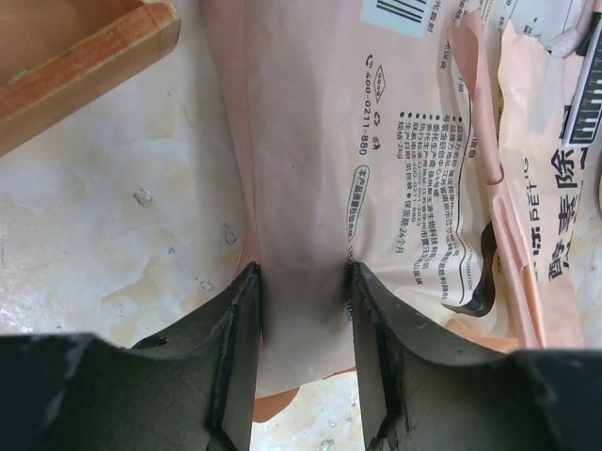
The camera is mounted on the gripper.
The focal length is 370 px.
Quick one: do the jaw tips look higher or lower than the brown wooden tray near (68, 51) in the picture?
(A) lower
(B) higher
A
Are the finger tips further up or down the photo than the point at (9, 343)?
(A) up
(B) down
A
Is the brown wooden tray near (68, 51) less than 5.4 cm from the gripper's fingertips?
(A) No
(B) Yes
A
